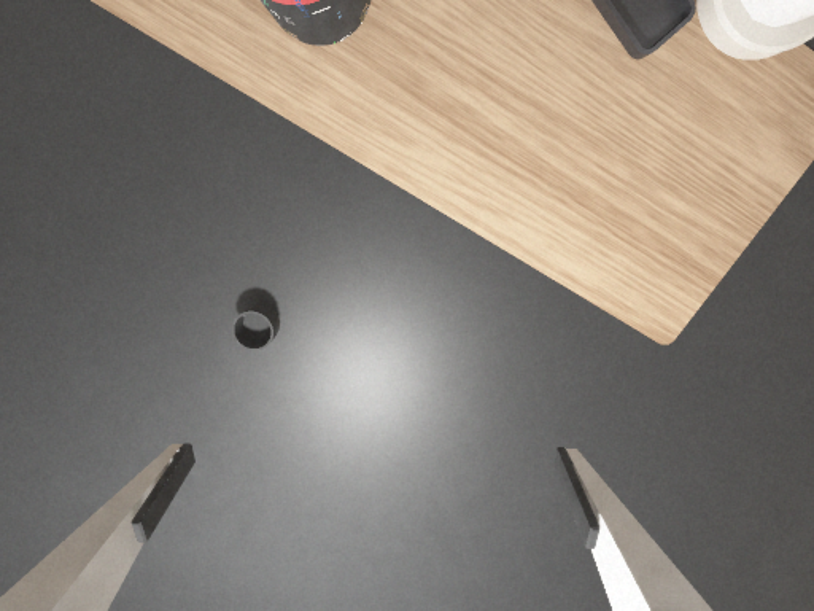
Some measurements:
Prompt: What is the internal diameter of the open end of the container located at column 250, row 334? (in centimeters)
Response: 3 cm

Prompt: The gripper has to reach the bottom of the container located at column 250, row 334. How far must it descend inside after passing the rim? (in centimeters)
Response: 2 cm

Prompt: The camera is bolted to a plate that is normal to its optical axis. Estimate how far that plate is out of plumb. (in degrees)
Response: 76 deg

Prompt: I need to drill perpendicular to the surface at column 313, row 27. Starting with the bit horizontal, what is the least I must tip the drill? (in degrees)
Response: 0 deg

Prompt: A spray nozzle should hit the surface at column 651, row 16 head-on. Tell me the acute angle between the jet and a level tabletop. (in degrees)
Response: 90 deg

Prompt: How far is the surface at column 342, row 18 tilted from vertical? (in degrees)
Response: 0 deg

